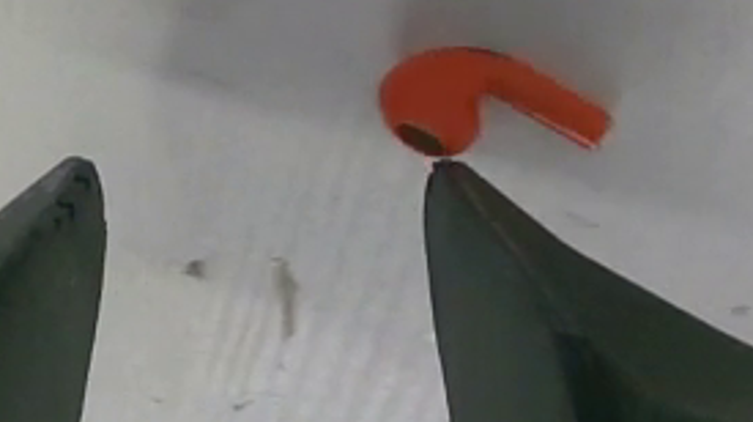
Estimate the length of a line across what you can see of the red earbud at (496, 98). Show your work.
Real span: about 2.8 cm
Endpoints: (381, 107), (578, 93)
Span in the image = sqrt((578 - 381)^2 + (107 - 93)^2) = 197 px
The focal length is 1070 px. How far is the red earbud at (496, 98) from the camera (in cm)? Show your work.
Distance from the camera = focal length * real span / span in the image = 1070 * 2.8 / 197 = 15.2 cm
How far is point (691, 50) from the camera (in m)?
0.145
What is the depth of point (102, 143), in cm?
17.7
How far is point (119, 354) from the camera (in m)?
0.195
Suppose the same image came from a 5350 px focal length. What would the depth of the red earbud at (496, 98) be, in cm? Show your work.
Distance from the camera = focal length * real span / span in the image = 5350 * 2.8 / 197 = 76.0 cm
